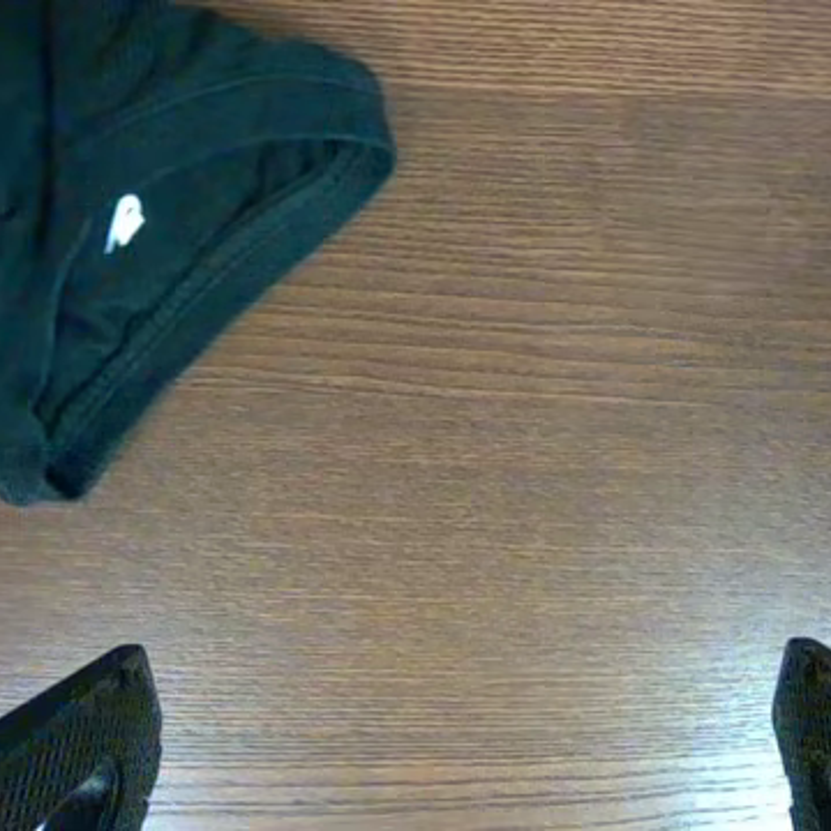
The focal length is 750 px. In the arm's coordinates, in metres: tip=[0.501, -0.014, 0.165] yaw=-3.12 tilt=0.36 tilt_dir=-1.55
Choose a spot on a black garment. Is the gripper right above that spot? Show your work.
Black garment: at (42, 174)
Spot straight below the gripper: (468, 465)
Offset right in the image ~ -0.131 m
Offset up in the image ~ 0.093 m
Image right, in the arm's axes = (cos(yaw), sin(yaw)) = (cos(-3.12), sin(-3.12)) = (-1.000, -0.022)
Image up, in the arm's axes = (-sin(yaw), cos(yaw)) = (0.022, -1.000)
Move = offset right * image right + offset up * image up = -0.131 * (-1.000, -0.022) + 0.093 * (0.022, -1.000) = (0.133, -0.090) m
Goal = tip + move = (0.501, -0.014) + (0.133, -0.090) = (0.634, -0.104) m
Length of the move = sqrt(0.133**2 + (-0.090)**2) = 0.161 m
Lined up (within 0.02 m)? 0.161 >= 0.02, so no
